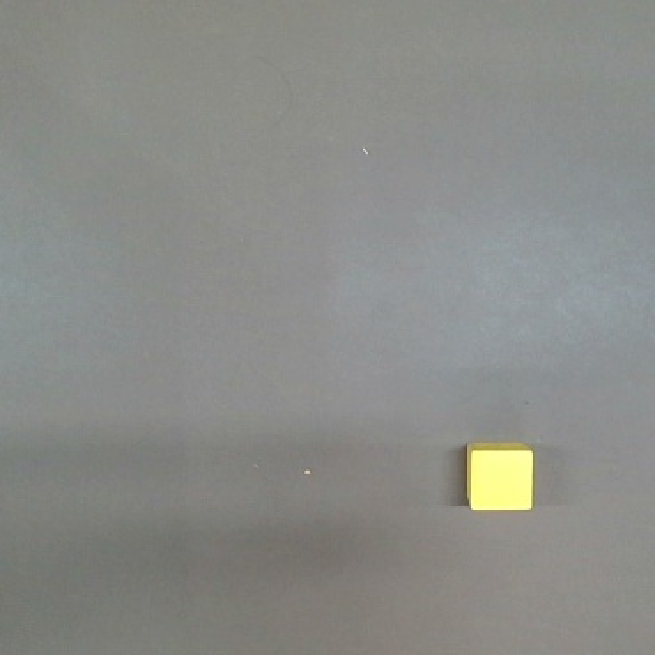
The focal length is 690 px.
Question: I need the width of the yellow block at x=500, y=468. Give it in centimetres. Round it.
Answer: 5 centimetres.

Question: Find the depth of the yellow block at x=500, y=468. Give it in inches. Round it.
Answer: 22 inches.

